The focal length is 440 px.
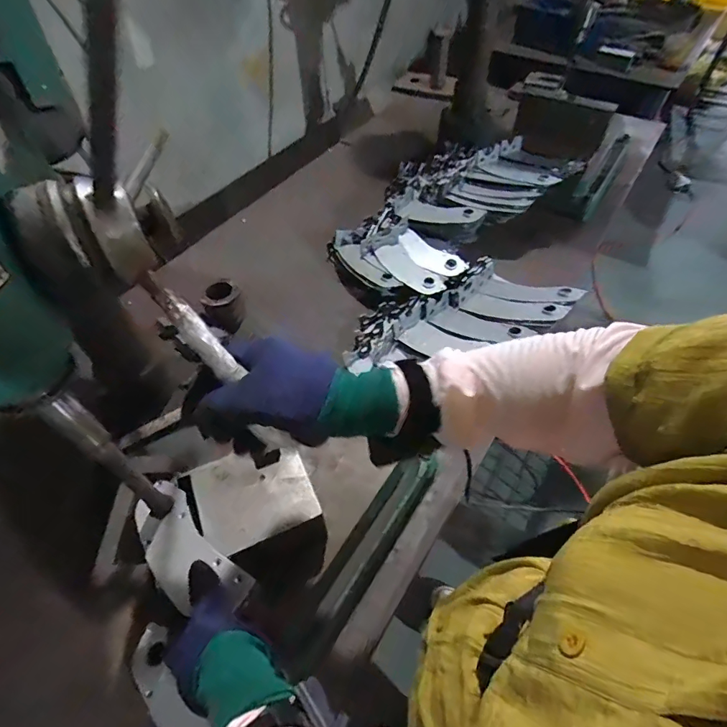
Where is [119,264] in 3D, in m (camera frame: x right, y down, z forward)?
(-0.157, -0.064, 0.285)

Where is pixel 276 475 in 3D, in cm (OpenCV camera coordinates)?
(-10.3, 13.2, 52.4)

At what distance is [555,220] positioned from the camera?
3.461 ft

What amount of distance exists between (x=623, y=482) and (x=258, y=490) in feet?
1.234

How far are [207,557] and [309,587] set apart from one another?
0.461 feet

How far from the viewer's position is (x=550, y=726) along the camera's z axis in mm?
198

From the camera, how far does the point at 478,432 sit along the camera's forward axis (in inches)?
14.79

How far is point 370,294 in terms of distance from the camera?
921mm

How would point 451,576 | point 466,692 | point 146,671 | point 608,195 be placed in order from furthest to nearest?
point 451,576
point 608,195
point 146,671
point 466,692

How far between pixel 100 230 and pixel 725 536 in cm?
36.6

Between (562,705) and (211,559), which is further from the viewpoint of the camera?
(211,559)

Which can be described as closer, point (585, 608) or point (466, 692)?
point (585, 608)

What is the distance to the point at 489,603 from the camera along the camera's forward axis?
1.182 feet

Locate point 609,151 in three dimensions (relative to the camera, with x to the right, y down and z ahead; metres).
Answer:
(0.622, -0.536, 1.118)

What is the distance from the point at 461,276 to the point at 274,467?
0.549 metres

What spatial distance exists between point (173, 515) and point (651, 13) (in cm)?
202.6

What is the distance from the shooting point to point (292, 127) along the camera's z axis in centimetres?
171.2

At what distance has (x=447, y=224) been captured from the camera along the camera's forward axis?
36.13 inches

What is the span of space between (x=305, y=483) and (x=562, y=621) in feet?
1.097

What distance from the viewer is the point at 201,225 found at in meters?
1.577

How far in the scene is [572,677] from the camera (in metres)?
0.206

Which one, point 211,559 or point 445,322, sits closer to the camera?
point 211,559

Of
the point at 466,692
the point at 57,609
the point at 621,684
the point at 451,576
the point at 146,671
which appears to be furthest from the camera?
the point at 451,576
